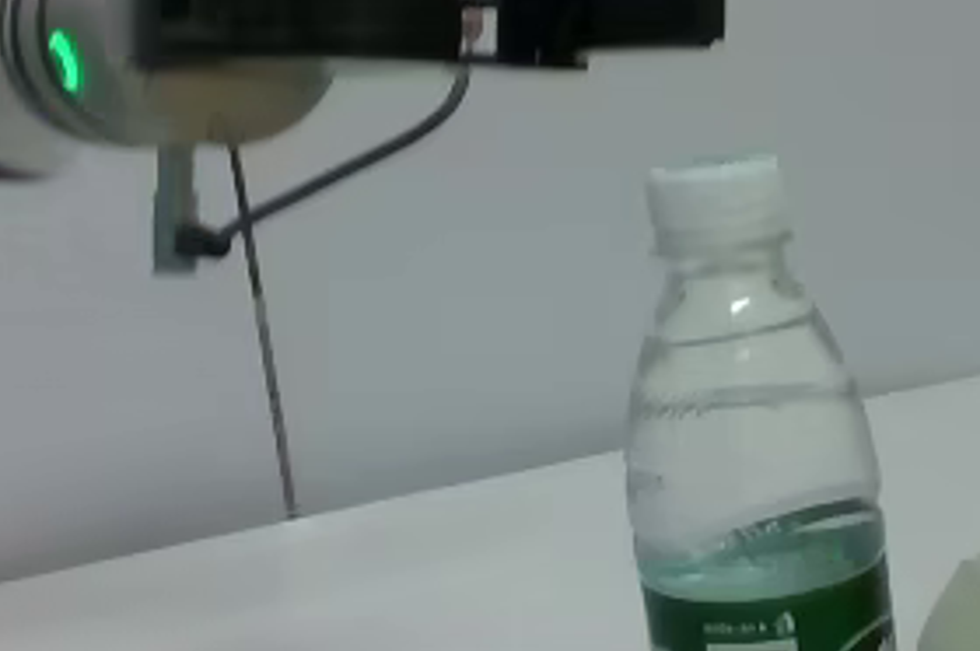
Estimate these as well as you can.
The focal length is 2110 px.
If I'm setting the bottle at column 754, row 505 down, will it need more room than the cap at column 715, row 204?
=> Yes.
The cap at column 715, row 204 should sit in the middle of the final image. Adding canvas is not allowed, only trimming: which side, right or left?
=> Left.
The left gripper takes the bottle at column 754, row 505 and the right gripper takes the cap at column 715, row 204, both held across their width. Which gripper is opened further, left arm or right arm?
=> Left arm.
